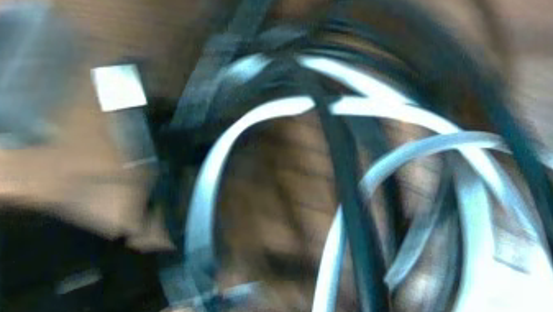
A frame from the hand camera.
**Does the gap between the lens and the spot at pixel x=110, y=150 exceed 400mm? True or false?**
false

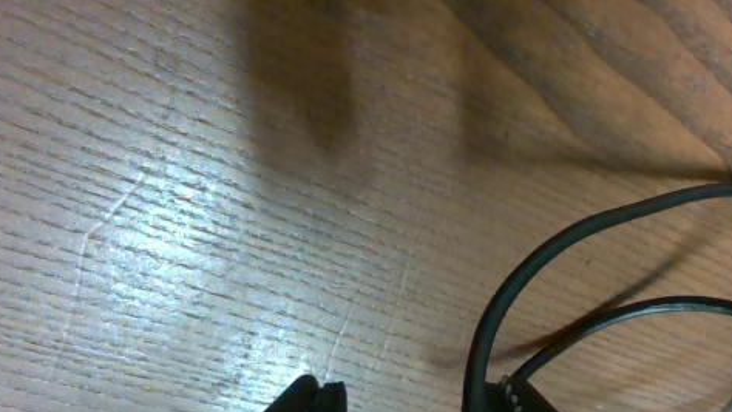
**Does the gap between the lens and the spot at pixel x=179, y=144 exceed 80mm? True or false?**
true

